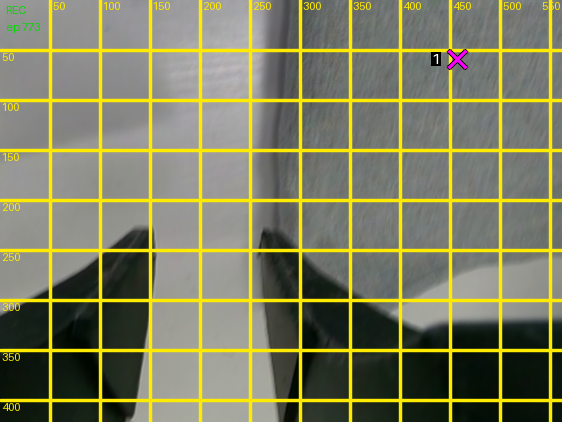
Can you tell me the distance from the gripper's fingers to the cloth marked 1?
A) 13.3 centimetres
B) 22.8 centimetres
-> A)
